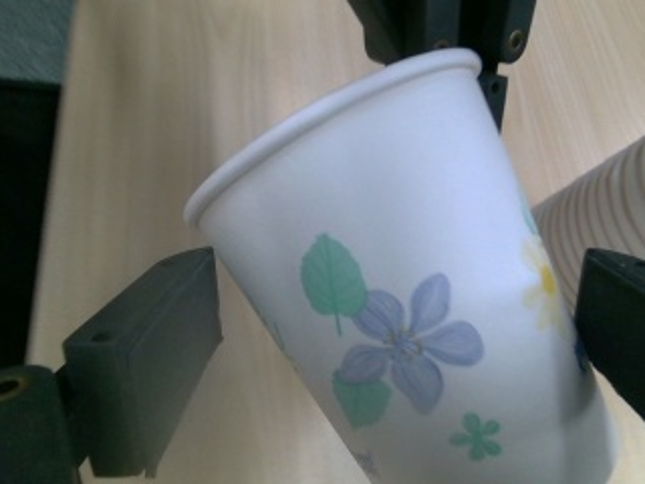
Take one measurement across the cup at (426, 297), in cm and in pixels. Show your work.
Real span ≈ 5.3 cm
Endpoints: (283, 350), (545, 255)
Span in the image = √((545 − 283)² + (350 − 255)²) = 279 px
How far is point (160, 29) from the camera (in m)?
0.230
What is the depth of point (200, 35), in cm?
23.6
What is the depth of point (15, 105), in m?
0.299
